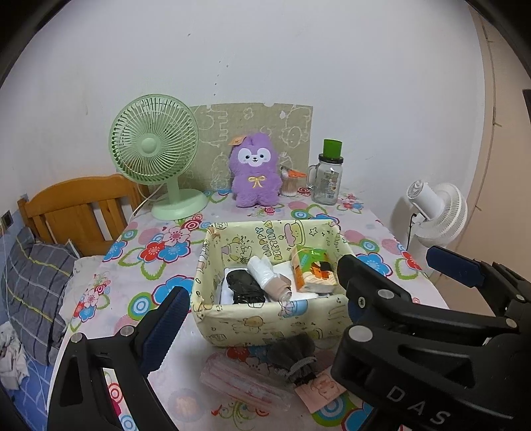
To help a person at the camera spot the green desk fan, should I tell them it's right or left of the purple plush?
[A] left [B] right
A
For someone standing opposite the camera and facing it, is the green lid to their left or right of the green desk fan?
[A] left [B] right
A
